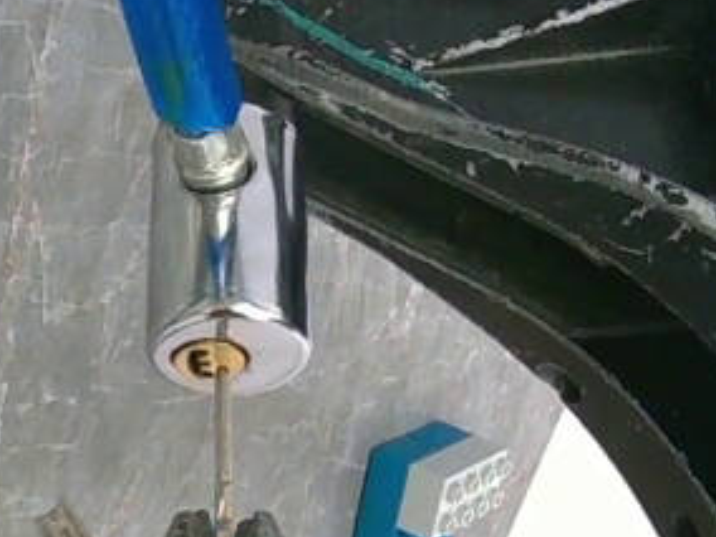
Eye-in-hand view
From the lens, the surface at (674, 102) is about 0.174 m away.
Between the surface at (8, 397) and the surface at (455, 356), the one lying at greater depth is the surface at (455, 356).
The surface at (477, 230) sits 0.186 m from the camera.
